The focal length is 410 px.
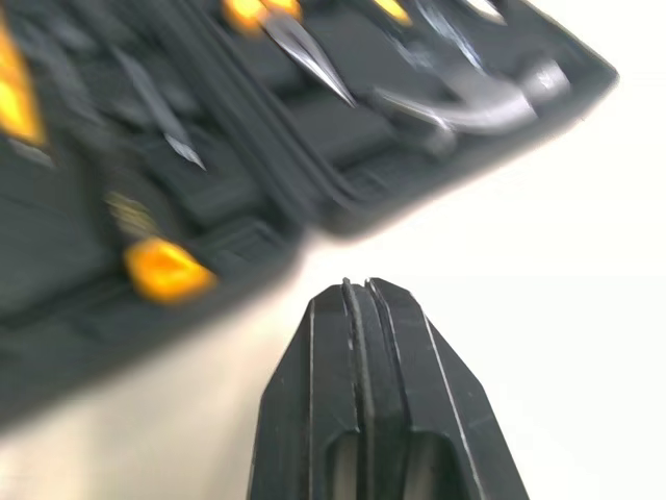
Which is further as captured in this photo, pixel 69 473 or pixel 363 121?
pixel 363 121

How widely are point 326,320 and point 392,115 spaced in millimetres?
135

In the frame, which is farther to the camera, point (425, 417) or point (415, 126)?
point (415, 126)

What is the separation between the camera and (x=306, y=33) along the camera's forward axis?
19.5cm

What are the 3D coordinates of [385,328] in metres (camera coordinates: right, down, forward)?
(0.009, 0.014, 0.071)

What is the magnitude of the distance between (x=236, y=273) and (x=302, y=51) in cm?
11.5

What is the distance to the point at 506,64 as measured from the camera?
20.7 centimetres

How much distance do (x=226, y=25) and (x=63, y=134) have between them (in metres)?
0.090

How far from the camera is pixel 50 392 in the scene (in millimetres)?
116

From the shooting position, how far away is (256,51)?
189 mm

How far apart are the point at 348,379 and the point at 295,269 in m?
0.092

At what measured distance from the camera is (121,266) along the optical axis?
137 mm

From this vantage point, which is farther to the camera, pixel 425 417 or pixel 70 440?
pixel 70 440

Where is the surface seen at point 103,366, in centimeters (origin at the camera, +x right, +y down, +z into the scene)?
(-6.9, 3.5, 12.2)

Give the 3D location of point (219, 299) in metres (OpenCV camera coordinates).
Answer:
(-0.037, 0.016, 0.134)

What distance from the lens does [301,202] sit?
147 mm

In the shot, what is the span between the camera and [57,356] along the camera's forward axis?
0.115m

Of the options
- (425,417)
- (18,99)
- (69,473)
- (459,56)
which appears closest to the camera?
(425,417)

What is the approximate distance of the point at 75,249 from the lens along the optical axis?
0.138 meters

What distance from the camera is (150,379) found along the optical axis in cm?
12.9

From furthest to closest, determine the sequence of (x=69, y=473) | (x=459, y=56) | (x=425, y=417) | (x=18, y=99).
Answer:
(x=459, y=56), (x=18, y=99), (x=69, y=473), (x=425, y=417)

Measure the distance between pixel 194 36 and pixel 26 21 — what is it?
0.078 metres

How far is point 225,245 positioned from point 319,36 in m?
0.117
